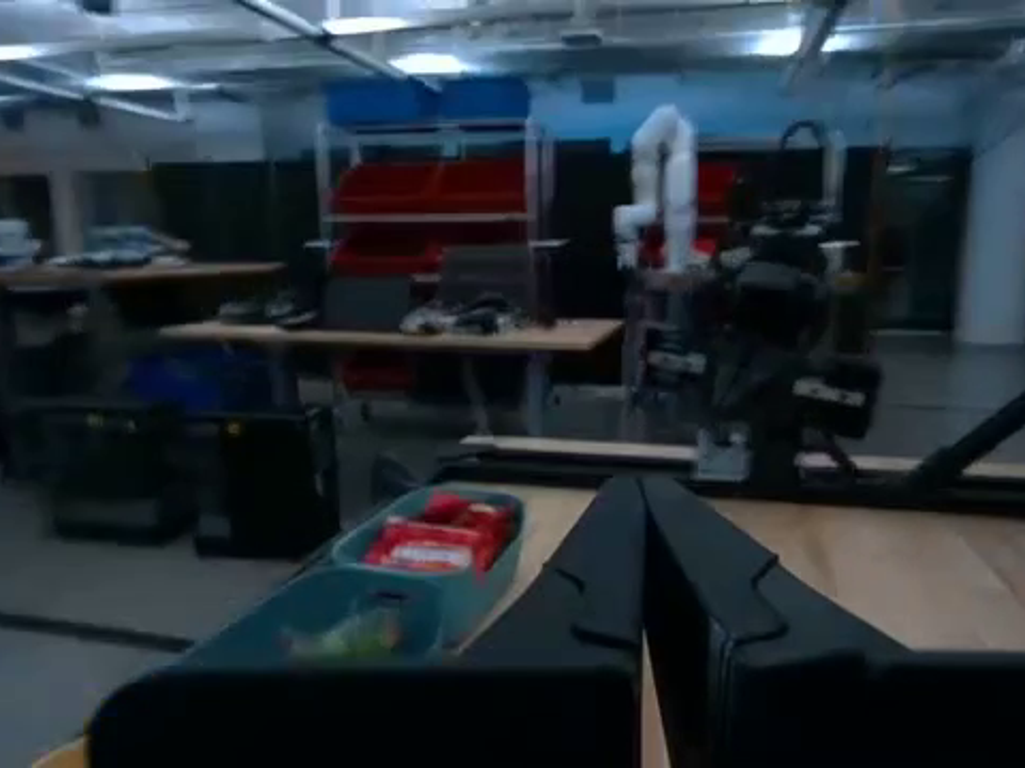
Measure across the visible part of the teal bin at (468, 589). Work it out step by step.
True size: about 11.4 cm
Edges: (386, 508), (507, 588)
Size in the image = sqrt((507 - 386)^2 + (588 - 508)^2) = 145 px
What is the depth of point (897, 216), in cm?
463.4
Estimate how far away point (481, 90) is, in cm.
382.3
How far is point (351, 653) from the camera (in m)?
0.386
